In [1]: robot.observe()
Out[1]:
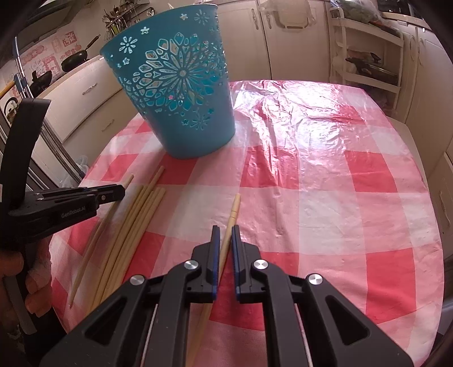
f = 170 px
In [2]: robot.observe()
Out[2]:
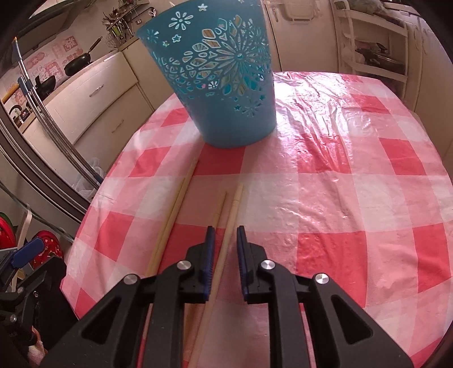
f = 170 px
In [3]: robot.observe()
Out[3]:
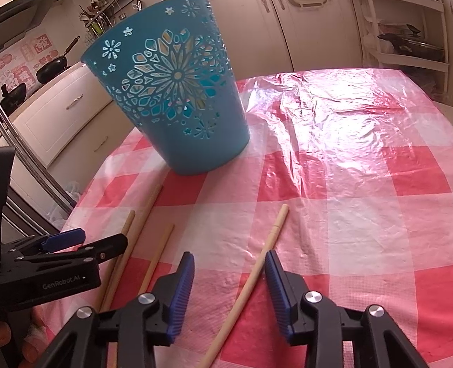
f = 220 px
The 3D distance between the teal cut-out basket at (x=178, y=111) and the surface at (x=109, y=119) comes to 1347 millimetres.
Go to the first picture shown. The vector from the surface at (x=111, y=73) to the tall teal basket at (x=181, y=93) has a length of 1367 millimetres.
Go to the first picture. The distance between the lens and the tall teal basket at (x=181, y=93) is 132 millimetres.
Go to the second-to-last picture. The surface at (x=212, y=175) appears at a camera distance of 178 millimetres.
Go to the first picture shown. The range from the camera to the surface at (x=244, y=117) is 229 millimetres.
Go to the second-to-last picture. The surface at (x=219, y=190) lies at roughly 164 millimetres from the camera.
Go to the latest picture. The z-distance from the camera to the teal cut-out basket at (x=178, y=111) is 162 millimetres.
